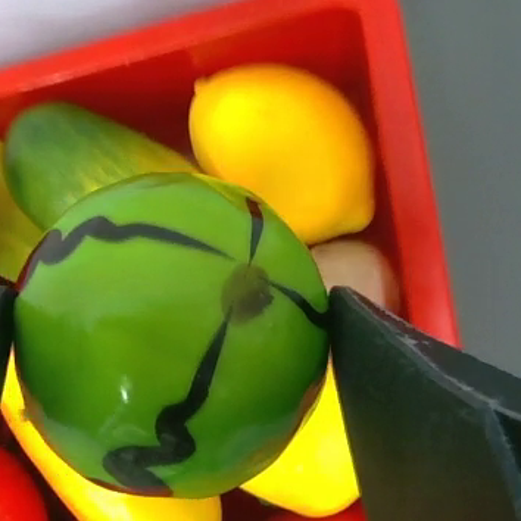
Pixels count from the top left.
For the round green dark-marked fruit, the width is 7 centimetres.
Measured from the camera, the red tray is 20 centimetres away.
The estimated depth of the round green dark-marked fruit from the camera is 11 centimetres.
